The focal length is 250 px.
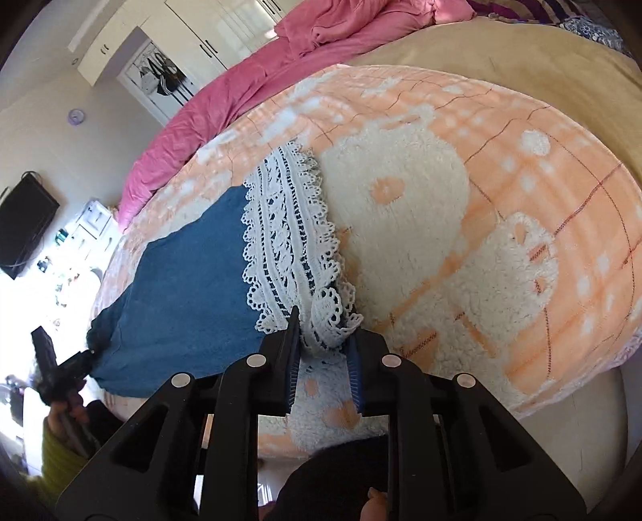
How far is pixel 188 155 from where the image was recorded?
81.5 cm

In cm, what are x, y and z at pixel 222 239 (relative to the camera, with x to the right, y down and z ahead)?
(-8.8, -1.5, 21.1)

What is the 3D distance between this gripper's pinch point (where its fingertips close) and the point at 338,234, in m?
0.054

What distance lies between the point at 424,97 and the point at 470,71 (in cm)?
9.6

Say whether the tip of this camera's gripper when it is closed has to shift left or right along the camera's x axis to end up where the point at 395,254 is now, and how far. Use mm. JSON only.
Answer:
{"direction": "right", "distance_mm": 37}

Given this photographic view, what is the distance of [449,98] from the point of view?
0.180m

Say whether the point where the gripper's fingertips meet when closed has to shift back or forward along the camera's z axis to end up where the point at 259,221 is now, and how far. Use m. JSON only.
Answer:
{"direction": "forward", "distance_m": 0.053}

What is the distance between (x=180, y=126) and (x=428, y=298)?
1035 millimetres

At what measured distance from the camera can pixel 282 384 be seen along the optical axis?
0.069 metres

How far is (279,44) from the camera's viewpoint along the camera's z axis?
0.633m

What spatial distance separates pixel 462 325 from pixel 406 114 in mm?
200

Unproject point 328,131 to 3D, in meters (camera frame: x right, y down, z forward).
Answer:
(0.009, -0.143, 0.259)

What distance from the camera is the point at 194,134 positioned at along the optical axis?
77.3 centimetres

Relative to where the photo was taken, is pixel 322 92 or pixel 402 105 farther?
pixel 322 92

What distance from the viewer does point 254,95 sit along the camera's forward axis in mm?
686

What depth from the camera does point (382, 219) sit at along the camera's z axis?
13.7 centimetres

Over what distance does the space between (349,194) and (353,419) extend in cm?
13.9

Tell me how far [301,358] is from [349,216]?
0.291 feet

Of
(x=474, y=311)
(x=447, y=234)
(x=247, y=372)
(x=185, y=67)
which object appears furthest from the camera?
(x=185, y=67)

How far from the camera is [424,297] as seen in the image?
105mm

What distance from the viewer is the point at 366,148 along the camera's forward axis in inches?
7.70

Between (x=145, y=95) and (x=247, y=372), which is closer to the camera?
(x=247, y=372)

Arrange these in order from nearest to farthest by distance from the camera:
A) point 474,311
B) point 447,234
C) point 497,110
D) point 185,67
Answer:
point 474,311 < point 447,234 < point 497,110 < point 185,67

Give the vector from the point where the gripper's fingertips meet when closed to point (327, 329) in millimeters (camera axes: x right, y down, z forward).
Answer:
(2, -5, -27)

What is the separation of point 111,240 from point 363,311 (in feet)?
6.610

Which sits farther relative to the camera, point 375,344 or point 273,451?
point 273,451

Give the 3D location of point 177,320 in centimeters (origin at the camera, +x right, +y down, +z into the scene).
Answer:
(-13.3, 6.0, 19.6)
